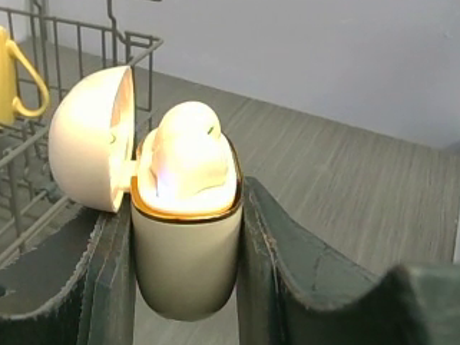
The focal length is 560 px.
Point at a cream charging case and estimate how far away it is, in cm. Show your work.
Position in the image: (187, 241)
Edges: (83, 80), (234, 280)
Apparent size = √((234 - 83)² + (280 - 80)²) = 251 px
Physical size ≈ 5.1 cm
Distance from the camera = focal length × physical size / apparent size = 560 × 5.1 / 251 = 11.4 cm
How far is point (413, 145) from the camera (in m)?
0.734
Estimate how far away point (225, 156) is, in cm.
11.2
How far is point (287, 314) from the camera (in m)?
0.064
